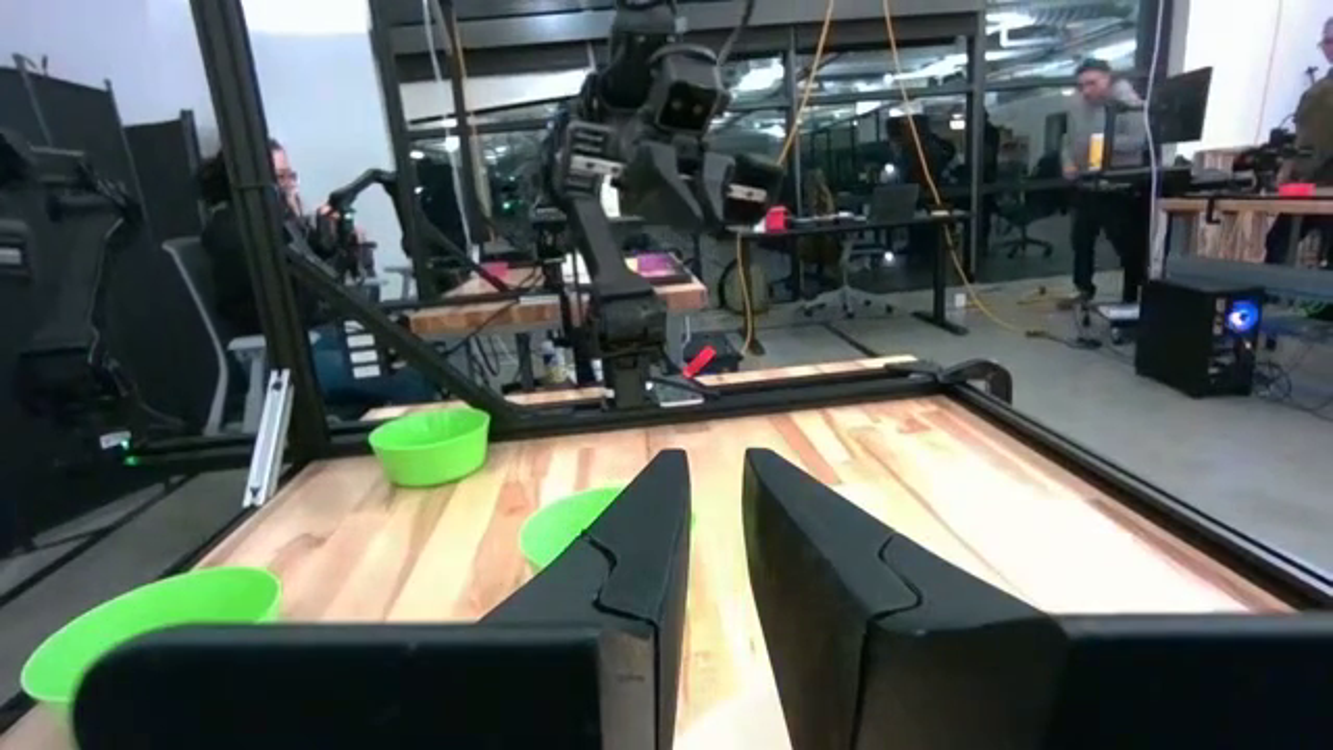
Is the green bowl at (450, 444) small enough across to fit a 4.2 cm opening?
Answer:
no
